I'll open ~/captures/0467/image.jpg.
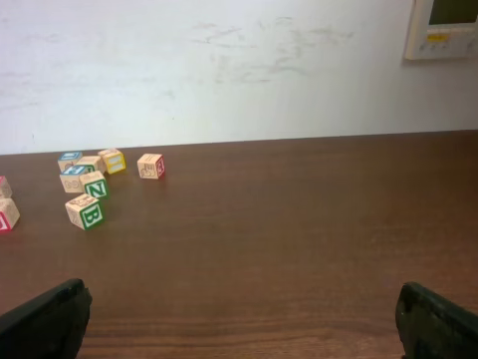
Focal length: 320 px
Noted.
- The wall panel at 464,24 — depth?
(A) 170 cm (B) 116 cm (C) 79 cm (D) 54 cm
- D
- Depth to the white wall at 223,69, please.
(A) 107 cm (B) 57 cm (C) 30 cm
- B
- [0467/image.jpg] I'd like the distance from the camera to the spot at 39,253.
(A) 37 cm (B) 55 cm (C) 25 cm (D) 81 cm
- A
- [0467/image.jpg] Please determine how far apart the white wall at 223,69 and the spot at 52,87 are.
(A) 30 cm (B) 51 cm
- A
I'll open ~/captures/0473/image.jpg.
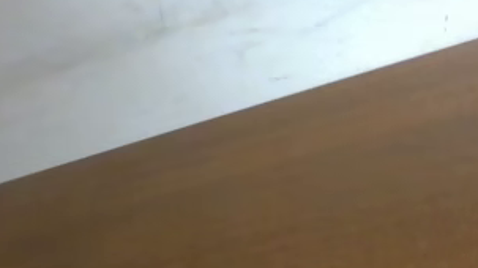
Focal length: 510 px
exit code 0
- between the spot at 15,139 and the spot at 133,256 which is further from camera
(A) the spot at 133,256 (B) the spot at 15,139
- B
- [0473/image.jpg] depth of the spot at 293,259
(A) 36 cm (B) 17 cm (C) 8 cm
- A
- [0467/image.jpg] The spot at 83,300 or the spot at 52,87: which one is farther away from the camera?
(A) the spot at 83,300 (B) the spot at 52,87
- B
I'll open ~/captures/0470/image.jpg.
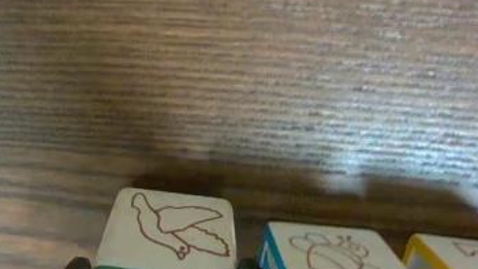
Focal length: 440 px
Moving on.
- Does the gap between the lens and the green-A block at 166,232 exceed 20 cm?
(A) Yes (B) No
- B
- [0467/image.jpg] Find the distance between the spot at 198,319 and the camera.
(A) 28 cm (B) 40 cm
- A
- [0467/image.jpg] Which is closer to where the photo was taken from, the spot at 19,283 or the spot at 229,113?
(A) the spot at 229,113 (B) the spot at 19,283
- B
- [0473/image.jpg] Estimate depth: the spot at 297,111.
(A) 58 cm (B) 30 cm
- A
